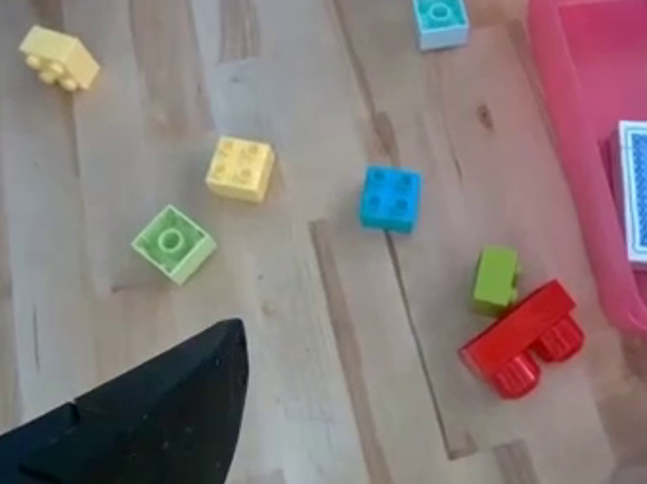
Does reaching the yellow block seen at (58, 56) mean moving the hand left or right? left
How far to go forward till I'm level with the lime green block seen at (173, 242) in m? 0.239
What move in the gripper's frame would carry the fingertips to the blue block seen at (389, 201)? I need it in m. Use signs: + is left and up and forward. 0.024, -0.049, 0.254
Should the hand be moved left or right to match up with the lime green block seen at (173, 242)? left
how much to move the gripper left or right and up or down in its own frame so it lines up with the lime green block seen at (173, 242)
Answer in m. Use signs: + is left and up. 0.148, -0.068
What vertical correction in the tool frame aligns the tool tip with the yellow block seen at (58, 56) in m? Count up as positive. 0.030
